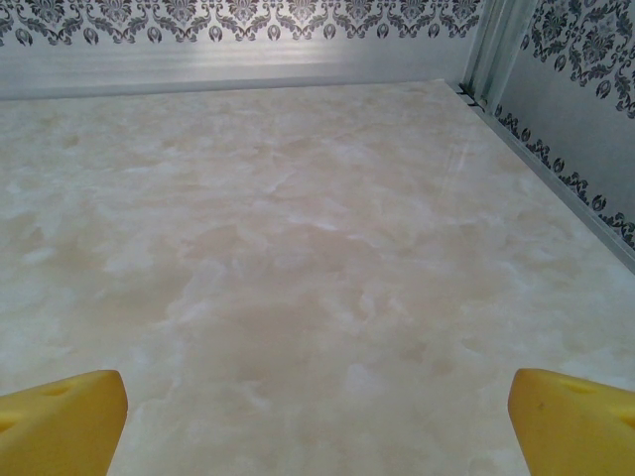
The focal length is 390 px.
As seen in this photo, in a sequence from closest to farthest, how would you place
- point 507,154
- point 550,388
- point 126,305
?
point 550,388 < point 126,305 < point 507,154

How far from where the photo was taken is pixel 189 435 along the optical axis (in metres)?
0.164

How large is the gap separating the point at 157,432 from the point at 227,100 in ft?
1.020

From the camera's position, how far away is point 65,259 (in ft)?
0.754

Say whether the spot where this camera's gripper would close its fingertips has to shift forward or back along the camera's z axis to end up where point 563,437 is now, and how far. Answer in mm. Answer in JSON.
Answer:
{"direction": "back", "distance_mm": 18}

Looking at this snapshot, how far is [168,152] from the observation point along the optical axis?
314 mm

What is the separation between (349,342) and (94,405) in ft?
0.443

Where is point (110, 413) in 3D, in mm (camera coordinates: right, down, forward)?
(-47, 38, 87)

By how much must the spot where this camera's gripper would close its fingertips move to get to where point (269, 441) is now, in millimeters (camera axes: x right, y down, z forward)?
(-21, 49, 71)

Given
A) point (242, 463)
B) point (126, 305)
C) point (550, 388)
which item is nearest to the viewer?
point (550, 388)

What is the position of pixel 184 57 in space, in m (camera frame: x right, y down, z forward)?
(-0.140, -0.194, 0.405)

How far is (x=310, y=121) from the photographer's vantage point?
36.0 centimetres

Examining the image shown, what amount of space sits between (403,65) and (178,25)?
24.9cm

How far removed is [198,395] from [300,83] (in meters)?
0.364

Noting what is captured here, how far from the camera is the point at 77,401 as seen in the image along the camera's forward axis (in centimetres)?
7.6

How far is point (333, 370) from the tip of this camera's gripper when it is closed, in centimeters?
9.9

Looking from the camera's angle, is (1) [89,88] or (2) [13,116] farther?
(1) [89,88]

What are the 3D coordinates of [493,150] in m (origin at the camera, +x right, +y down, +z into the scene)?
(0.153, -0.080, 0.338)

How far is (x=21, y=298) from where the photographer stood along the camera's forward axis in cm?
20.9

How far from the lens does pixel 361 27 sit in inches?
16.46

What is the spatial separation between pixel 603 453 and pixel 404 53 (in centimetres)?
45.8

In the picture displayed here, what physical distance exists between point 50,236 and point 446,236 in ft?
0.834

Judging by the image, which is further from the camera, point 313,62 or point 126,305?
point 313,62

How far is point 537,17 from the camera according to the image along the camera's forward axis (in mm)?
399

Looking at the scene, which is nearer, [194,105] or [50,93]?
[194,105]

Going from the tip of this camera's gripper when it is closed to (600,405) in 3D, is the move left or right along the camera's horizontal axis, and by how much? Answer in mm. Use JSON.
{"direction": "right", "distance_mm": 52}

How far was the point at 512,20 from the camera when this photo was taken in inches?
16.37
